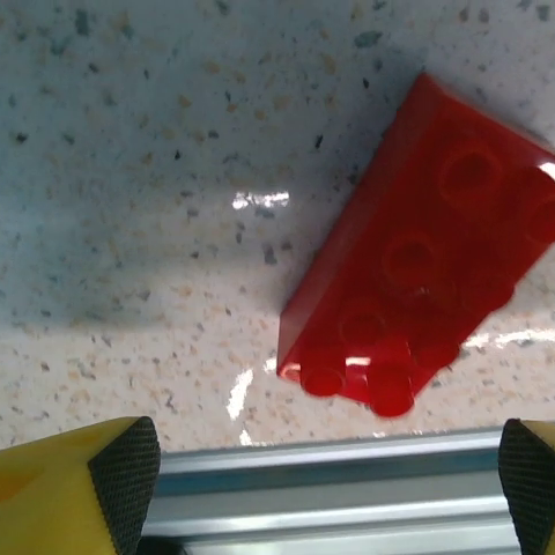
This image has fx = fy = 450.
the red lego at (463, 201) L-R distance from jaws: 2.0cm to the right
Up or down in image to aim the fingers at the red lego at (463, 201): Up
